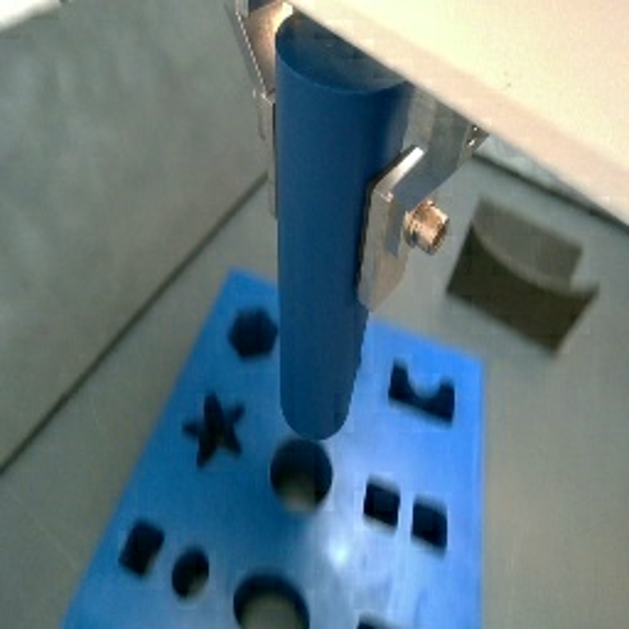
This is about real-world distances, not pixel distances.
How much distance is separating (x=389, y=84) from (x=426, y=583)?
0.222m

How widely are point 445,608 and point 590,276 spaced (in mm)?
381

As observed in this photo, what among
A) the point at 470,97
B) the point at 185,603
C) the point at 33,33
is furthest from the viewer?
the point at 33,33

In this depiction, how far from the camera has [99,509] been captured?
0.292 meters

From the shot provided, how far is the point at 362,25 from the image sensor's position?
0.242 feet

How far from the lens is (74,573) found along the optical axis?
0.884ft

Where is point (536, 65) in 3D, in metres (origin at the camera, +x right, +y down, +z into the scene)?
(0.037, -0.030, 0.061)

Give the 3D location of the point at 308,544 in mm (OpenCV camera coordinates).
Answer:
(1, 107, 242)

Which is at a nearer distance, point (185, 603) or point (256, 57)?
point (256, 57)

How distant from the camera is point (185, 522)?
244 millimetres

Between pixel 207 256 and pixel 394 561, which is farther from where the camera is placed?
pixel 207 256

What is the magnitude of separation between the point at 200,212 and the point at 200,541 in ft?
0.917

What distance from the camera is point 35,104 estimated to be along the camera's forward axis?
0.327 m

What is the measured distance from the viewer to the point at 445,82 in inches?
2.61

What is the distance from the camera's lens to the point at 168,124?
1.348 ft

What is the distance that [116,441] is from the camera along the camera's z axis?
32.0 cm

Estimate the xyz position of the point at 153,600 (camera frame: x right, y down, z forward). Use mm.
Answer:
(-89, 124, 222)

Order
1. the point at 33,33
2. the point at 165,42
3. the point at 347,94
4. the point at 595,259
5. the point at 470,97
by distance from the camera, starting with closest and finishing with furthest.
the point at 470,97 → the point at 347,94 → the point at 33,33 → the point at 165,42 → the point at 595,259

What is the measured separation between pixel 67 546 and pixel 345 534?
203mm

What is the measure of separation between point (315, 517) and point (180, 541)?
8.6 centimetres

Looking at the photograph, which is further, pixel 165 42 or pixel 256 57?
pixel 165 42

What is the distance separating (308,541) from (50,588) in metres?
0.183

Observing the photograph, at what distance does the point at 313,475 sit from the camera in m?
0.301
